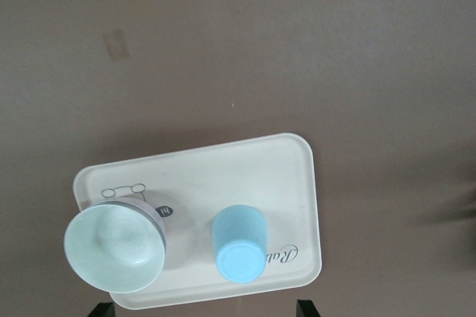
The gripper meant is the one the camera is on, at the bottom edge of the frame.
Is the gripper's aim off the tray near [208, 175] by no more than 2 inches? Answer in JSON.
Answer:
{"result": false}
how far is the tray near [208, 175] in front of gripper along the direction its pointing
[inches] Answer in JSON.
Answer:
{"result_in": 9.2}
